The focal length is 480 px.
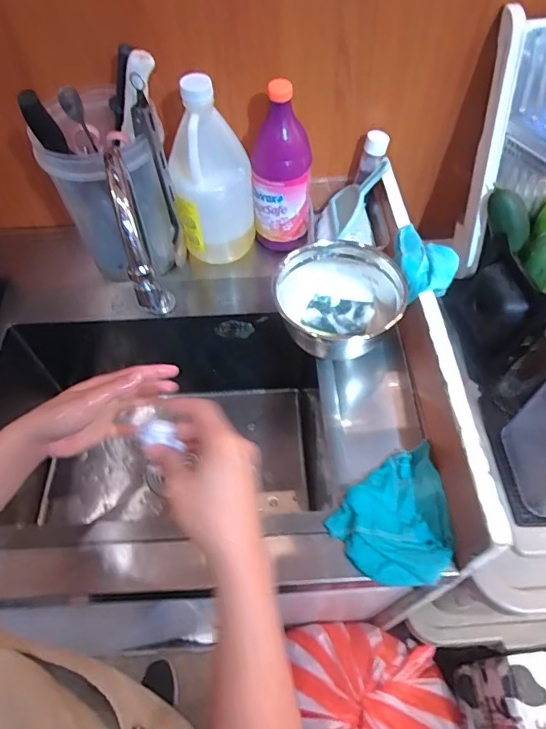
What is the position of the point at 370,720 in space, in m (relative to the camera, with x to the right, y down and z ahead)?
(0.171, 0.621, 0.829)

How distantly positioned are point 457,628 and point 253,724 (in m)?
0.697

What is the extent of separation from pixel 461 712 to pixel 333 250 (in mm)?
918

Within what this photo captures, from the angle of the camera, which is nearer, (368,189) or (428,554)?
(428,554)

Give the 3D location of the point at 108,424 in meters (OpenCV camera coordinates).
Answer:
(-0.168, 0.062, 0.487)

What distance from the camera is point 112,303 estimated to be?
2.385 feet

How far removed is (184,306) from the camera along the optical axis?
739 mm

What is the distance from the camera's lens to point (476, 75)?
67.3 cm

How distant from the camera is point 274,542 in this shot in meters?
0.532

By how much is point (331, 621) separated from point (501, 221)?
0.868 meters

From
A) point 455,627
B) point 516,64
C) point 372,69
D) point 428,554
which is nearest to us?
point 428,554

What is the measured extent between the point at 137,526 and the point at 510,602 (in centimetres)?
42.6

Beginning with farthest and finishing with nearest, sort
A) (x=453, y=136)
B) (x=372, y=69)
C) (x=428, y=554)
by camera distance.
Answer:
(x=453, y=136) → (x=372, y=69) → (x=428, y=554)

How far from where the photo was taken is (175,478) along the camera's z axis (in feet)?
1.120

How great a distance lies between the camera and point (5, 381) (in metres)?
0.750

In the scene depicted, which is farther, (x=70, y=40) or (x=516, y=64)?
(x=70, y=40)

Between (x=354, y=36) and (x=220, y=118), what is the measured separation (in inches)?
8.49

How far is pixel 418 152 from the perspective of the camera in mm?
782

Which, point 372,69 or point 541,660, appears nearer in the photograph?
point 372,69

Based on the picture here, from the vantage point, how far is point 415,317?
68.2cm

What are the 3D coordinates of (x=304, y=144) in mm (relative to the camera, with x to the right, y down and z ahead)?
(42, -292, 633)

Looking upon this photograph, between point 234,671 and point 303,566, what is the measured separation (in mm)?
235

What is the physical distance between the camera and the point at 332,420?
0.613m
